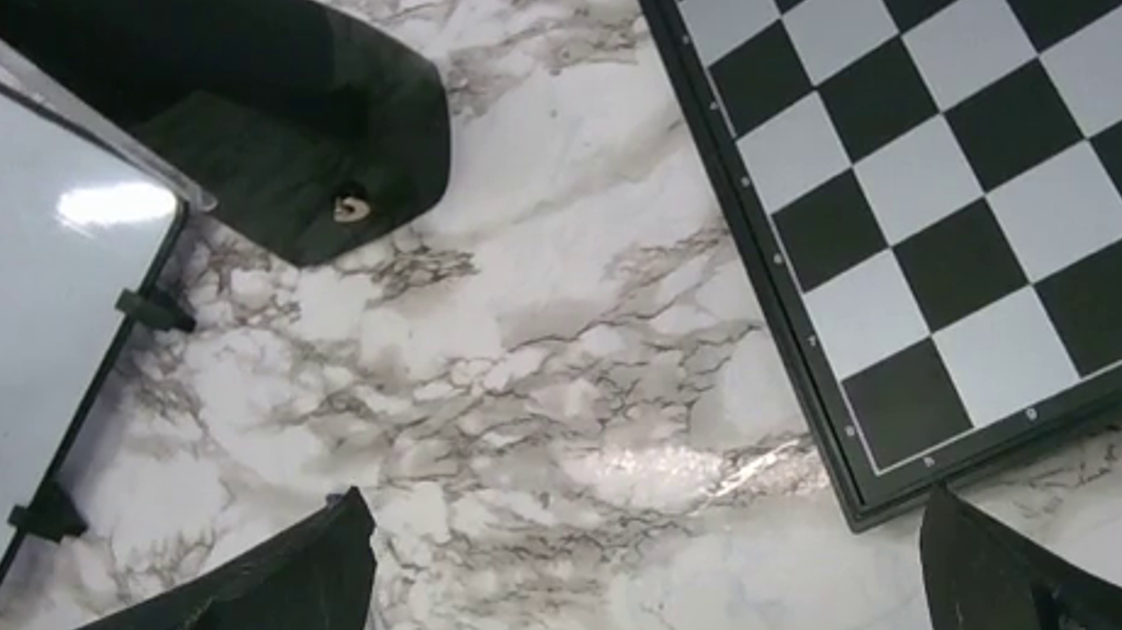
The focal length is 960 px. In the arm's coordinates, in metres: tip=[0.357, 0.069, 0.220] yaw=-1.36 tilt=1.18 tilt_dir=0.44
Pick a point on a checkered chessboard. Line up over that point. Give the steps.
Checkered chessboard: pixel (1076, 79)
Going straight down, the gripper lands at: (958, 579)
Error right in the picture ≈ 0.058 m
Error up in the picture ≈ 0.157 m
Picture right, in the arm's axes = (cos(yaw), sin(yaw)) = (cos(-1.36), sin(-1.36)) = (0.209, -0.978)
Picture up, in the arm's axes = (-sin(yaw), cos(yaw)) = (0.978, 0.209)
Move = error right · picture right + error up · picture up = 0.058 · (0.209, -0.978) + 0.157 · (0.978, 0.209) = (0.166, -0.024) m
New position = tip + move = (0.357, 0.069) + (0.166, -0.024) = (0.523, 0.045) m
Distance to move = √(0.166² + (-0.024)²) = 0.168 m
Lined up before moving (within 0.02 m)? 0.168 ≥ 0.02, so no
